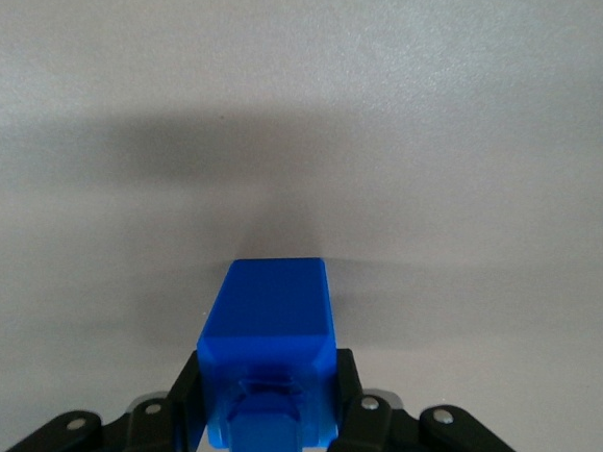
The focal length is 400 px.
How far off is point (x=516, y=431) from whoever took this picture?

229 mm.

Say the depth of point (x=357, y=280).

202 mm from the camera.

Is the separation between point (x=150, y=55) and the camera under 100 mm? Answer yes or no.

no

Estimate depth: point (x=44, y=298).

207 mm or so.

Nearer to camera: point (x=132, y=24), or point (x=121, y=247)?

Going with point (x=132, y=24).

